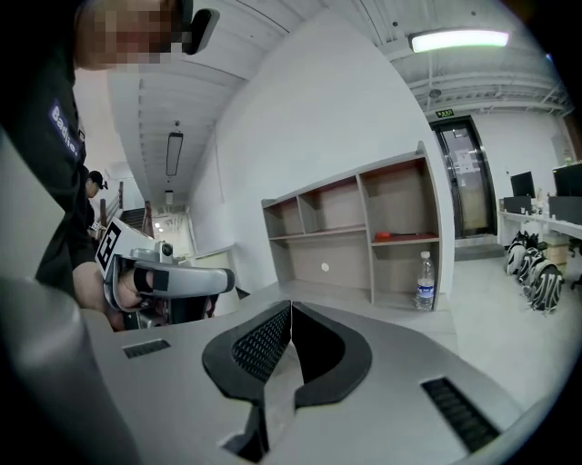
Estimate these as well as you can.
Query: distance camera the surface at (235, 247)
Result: 1609 millimeters
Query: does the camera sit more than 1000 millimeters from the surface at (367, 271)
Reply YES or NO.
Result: NO
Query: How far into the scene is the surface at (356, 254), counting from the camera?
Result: 654 millimeters
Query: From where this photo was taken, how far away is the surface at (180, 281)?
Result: 103 millimeters
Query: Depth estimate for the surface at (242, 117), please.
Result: 1122 millimeters
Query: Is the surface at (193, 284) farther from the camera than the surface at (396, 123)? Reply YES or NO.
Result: NO
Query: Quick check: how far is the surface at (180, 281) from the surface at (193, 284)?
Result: 13 millimeters
